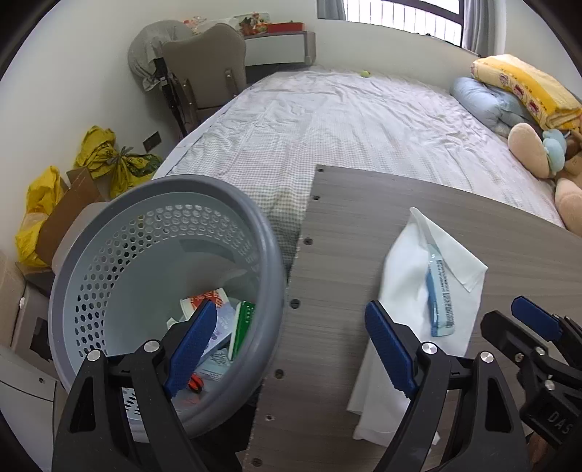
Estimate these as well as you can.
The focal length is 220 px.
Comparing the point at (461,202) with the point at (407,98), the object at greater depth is the point at (407,98).
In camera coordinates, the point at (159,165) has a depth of ninety-nine centimetres.
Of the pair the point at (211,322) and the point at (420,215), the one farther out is the point at (420,215).
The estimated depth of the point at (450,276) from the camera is sixteen centimetres.
